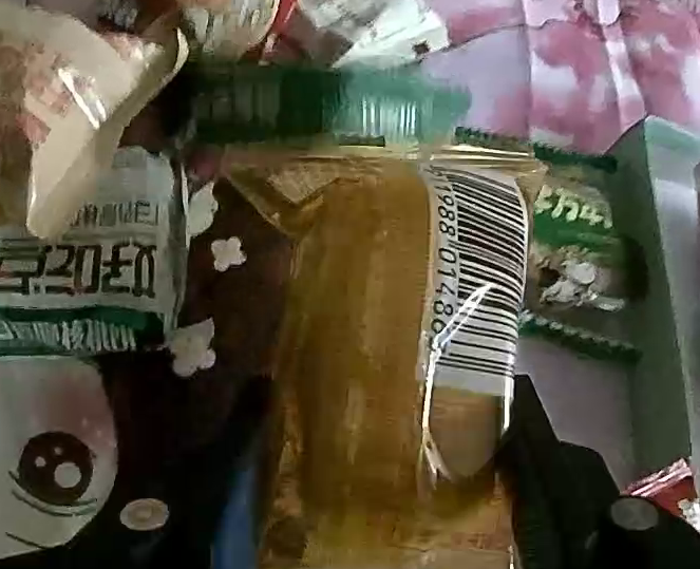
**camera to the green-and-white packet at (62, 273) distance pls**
0.14 m.

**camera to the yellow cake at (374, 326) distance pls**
0.10 m.

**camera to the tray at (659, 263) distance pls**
0.20 m.

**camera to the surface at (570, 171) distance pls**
0.21 m.

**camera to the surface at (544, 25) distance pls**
0.27 m.

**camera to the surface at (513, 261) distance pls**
0.12 m.

